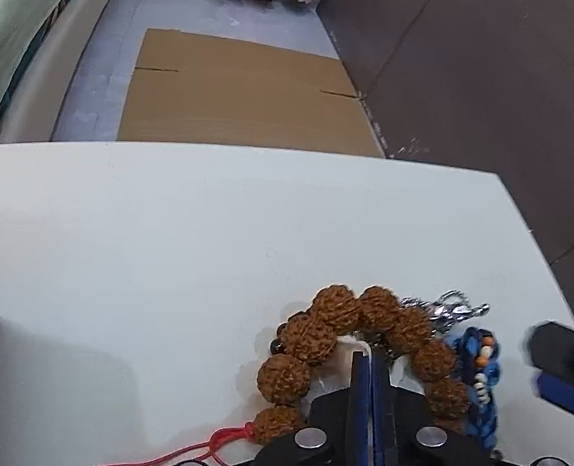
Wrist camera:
Checking the point at (496, 86) against the point at (569, 60), the farther from the camera turns out to be the point at (496, 86).
The distance of the point at (496, 86) from the point at (569, 60) is about 18.1 centimetres.
The point at (176, 18) has a depth from the camera of 115.2 centimetres.
Along the optical axis, the point at (363, 180) is offset behind the point at (273, 465) by 16.6 centimetres.
The point at (114, 119) sits 81.6 centimetres from the camera.
The point at (241, 176) sits 20.4 centimetres from the camera.
Measured in 3D, the distance from the point at (363, 180) to the point at (241, 176) is 7.7 centimetres.
A string stretched from the point at (273, 465) to the point at (176, 18) would measure 139.4 centimetres.
